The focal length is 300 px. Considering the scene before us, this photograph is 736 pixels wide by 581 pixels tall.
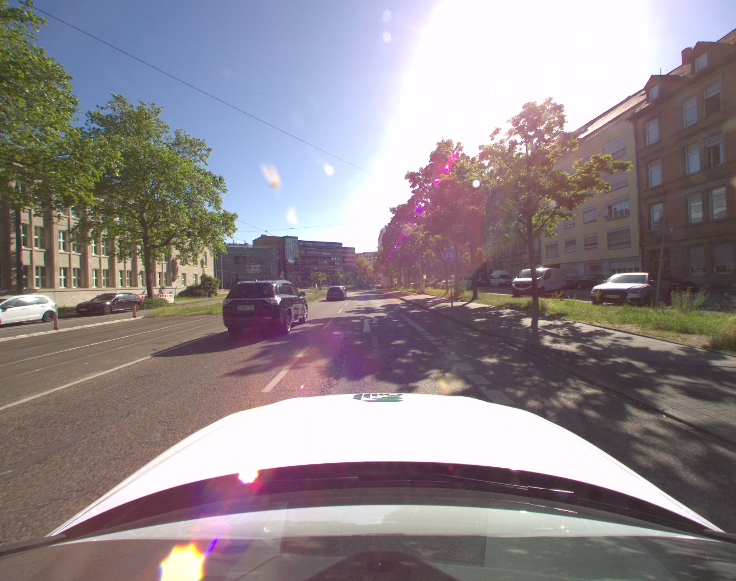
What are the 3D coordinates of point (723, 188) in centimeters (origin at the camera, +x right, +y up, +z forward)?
(2377, 672, 1937)

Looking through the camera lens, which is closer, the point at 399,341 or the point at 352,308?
the point at 399,341

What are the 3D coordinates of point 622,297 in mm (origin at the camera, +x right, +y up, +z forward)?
(10433, -271, 12103)

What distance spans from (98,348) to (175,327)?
3869mm

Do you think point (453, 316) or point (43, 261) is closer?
point (453, 316)

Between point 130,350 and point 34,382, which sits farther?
point 130,350

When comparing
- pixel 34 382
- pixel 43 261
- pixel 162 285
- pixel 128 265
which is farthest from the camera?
pixel 162 285

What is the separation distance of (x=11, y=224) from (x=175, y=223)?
12135 mm

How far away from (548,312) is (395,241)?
106 ft

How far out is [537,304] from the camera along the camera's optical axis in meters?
12.5

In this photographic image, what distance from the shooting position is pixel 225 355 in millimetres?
7080

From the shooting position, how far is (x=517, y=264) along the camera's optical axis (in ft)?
148

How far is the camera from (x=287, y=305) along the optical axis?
353 inches

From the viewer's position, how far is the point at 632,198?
25.6 meters

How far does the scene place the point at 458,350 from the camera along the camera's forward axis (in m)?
6.85

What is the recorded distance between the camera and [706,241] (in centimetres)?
2029

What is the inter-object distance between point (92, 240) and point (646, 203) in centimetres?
4970

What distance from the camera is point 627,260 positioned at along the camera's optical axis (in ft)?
87.6

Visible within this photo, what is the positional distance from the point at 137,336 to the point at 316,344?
7.29m

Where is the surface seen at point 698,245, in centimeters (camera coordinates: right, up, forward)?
(2389, 321, 2114)

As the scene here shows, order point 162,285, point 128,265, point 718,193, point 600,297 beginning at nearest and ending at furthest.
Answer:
point 600,297 < point 718,193 < point 128,265 < point 162,285

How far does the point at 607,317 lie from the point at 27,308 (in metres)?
26.7

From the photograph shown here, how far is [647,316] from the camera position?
800 centimetres
